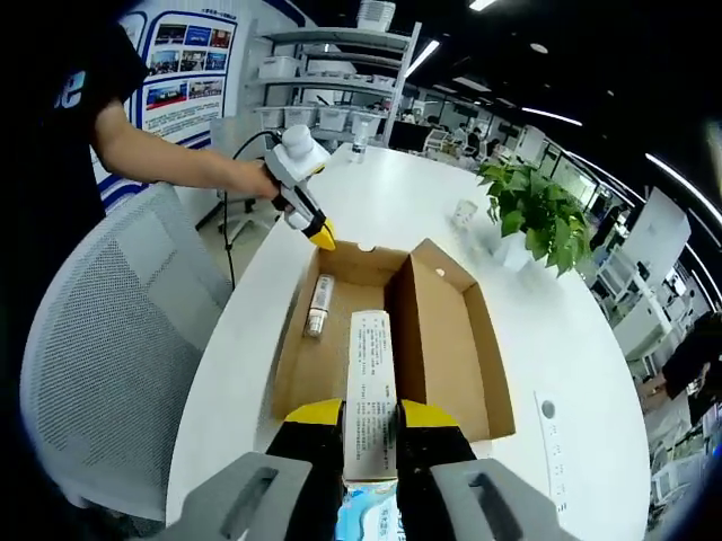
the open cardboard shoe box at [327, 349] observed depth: 13.3 inches.
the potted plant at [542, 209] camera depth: 17.6 inches.
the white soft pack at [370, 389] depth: 4.7 inches.
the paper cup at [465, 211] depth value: 27.5 inches.
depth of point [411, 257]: 15.3 inches.
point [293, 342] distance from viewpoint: 11.1 inches.
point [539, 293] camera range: 22.7 inches.
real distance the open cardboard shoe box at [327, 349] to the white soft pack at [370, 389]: 9.1 inches.
